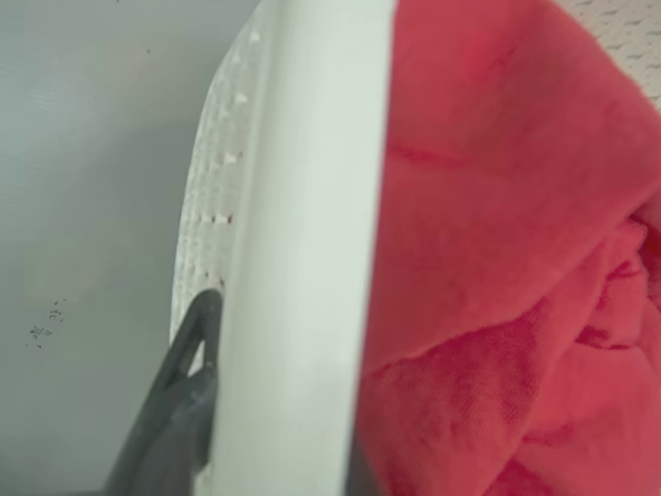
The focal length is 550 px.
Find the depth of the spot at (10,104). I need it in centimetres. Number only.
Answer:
33.0
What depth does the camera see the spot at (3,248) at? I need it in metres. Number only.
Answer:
0.341
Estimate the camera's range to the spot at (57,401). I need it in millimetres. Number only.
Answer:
375
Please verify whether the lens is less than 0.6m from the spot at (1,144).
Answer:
Yep.
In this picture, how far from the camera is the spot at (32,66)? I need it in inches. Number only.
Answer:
13.1
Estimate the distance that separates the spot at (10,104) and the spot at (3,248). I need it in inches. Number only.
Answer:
3.8
